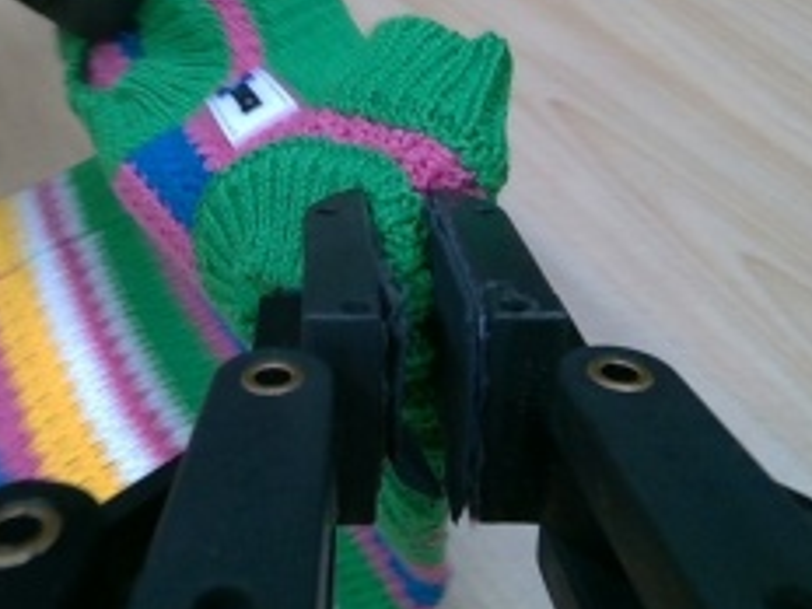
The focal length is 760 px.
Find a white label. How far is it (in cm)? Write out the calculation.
Position in the image: (250, 103)
Edges: (218, 124), (279, 89)
Apparent size = sqrt((279 - 218)**2 + (124 - 89)**2) = 70 px
Real size ~ 1.5 cm
Distance from the camera = focal length * real size / apparent size = 760 * 1.5 / 70 = 16.3 cm
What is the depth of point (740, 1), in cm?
27.3
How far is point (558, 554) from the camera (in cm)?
7.3
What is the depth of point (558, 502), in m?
0.074
